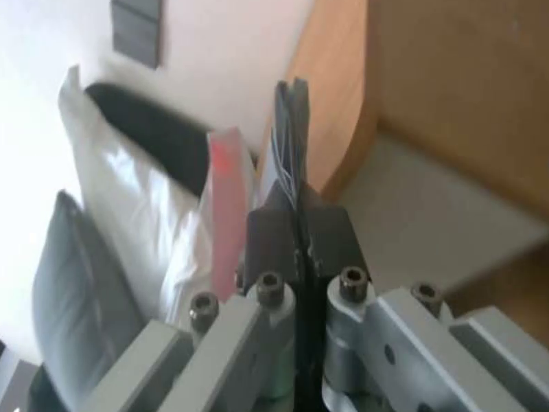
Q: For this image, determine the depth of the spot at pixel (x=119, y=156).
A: The depth is 656 mm.
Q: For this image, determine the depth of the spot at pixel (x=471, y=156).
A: The depth is 227 mm.
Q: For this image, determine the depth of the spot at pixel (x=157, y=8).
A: The depth is 541 mm.
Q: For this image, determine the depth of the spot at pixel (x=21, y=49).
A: The depth is 630 mm.
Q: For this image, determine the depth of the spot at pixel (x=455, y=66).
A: The depth is 259 mm.
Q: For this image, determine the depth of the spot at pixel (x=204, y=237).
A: The depth is 599 mm.
